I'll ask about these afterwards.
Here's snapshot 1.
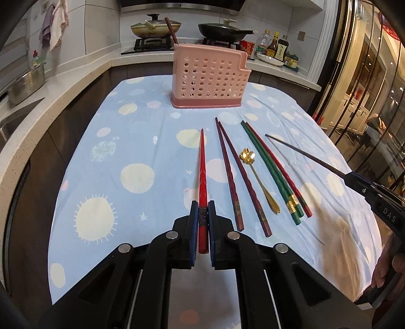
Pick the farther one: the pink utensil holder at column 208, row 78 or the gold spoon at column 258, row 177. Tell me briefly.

The pink utensil holder is deeper.

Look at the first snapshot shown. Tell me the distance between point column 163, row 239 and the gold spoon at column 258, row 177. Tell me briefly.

About 19.6 centimeters, straight-line.

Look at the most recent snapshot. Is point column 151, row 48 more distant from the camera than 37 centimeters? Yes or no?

yes

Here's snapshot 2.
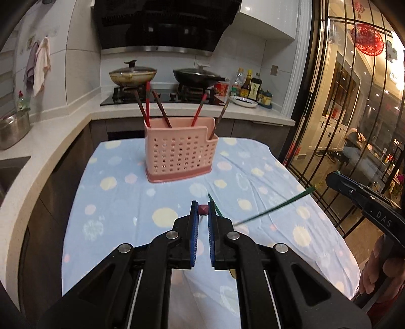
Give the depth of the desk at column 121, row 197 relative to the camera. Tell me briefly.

That's 31.8 centimeters.

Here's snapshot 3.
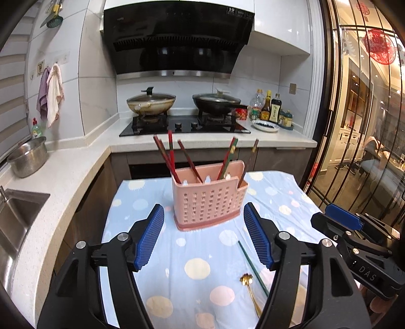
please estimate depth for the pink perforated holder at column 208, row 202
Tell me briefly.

It's roughly 34.0 centimeters from the lens.

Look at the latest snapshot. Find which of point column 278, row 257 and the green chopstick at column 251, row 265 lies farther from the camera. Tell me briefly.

The green chopstick at column 251, row 265, I'd say.

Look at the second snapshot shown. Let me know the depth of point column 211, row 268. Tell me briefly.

The camera is 22.8 centimeters from point column 211, row 268.

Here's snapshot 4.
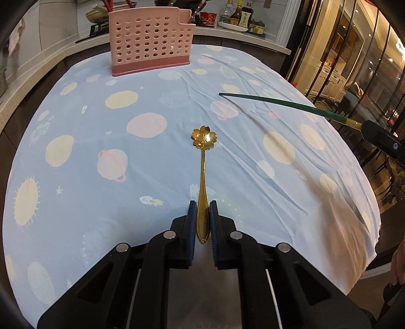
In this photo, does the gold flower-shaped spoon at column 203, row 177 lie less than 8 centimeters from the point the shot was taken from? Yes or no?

no

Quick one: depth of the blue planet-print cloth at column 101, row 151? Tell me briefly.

Close to 14.2 centimeters.

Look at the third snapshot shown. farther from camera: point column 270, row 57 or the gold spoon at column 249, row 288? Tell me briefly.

Point column 270, row 57 is the more distant one.

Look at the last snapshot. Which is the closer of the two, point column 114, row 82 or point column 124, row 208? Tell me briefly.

That would be point column 124, row 208.

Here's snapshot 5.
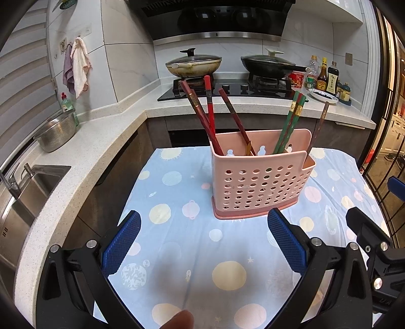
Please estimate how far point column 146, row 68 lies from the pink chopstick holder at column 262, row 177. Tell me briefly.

The distance is about 101.4 centimeters.

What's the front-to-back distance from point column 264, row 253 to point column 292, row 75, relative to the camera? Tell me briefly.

Depth difference is 57.8 centimeters.

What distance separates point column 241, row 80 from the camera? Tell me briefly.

Somewhere near 90.1 centimeters.

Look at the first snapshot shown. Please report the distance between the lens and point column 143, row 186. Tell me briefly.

The camera is 19.7 centimeters from point column 143, row 186.

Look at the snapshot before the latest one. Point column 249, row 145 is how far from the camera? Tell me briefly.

Its depth is about 18.1 centimeters.

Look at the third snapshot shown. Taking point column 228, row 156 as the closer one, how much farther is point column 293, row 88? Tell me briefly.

Around 67.8 centimeters deeper.

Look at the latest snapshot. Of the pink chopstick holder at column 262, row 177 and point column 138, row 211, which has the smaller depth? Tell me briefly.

The closer one is the pink chopstick holder at column 262, row 177.

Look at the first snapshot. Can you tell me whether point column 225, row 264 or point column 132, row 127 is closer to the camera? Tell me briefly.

Should be point column 225, row 264.

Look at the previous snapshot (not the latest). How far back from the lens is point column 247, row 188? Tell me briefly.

Maybe 14.6 centimeters.

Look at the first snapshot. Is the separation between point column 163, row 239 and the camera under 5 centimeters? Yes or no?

no

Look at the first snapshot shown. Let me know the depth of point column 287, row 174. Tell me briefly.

Its depth is about 24.3 centimeters.

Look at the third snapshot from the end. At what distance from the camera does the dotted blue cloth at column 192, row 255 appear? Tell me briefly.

Close to 30.4 centimeters.

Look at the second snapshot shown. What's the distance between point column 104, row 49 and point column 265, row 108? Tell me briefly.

~136.5 centimeters

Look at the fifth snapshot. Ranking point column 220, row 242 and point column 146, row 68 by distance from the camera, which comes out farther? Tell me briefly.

It would be point column 146, row 68.

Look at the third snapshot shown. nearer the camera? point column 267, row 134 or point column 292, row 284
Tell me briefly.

Pretty sure it's point column 292, row 284.

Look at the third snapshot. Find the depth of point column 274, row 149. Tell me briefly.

It's 87.1 centimeters away.

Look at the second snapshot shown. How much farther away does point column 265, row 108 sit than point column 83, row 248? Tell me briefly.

It's 93.9 centimeters deeper.

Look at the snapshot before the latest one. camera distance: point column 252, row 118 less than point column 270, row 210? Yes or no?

no

